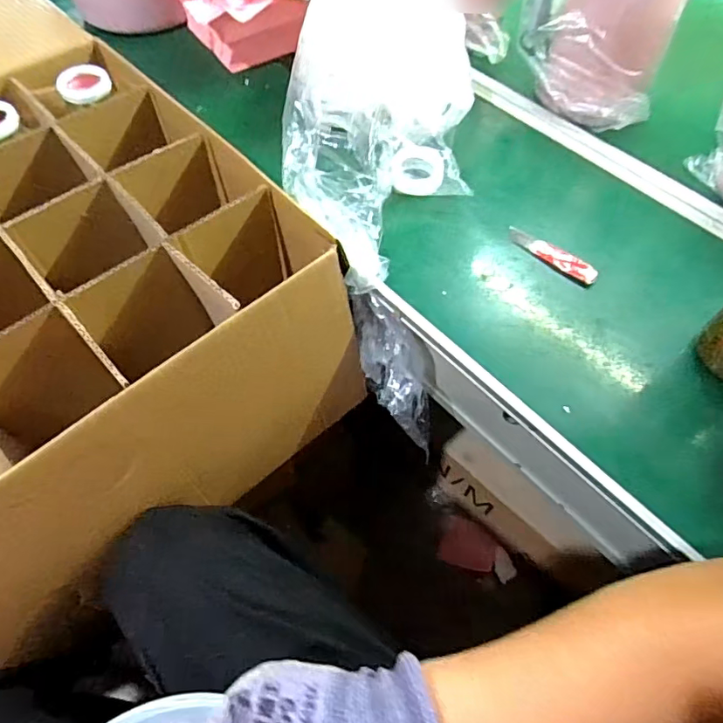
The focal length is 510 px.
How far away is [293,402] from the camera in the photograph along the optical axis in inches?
21.60

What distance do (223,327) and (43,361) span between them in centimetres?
17.9

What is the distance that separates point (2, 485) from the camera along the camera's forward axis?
14.53 inches

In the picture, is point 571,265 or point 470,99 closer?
point 571,265

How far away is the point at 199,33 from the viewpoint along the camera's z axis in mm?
782

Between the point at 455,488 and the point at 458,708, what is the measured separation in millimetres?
933

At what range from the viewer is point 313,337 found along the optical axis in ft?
1.686

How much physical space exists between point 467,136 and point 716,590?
74.6cm

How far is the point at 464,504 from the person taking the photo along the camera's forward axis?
1126mm

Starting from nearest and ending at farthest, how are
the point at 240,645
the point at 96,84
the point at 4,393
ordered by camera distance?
the point at 240,645 → the point at 4,393 → the point at 96,84

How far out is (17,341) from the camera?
445 millimetres

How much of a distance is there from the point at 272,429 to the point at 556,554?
2.282 ft

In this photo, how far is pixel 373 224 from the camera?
0.560 m

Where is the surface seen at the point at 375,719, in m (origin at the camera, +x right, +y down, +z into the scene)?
(0.006, 0.145, 0.209)

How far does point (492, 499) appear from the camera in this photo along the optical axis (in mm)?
1053

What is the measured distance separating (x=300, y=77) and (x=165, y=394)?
0.418 m

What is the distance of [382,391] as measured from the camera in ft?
2.051

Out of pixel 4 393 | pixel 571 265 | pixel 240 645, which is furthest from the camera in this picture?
pixel 571 265

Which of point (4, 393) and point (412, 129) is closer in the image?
point (4, 393)

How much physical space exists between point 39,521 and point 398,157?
0.516 meters

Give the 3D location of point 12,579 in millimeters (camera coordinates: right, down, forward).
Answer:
(-291, 182, 429)

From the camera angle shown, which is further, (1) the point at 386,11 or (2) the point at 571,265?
(1) the point at 386,11

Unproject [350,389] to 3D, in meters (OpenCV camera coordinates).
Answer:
(-0.013, 0.032, 0.603)
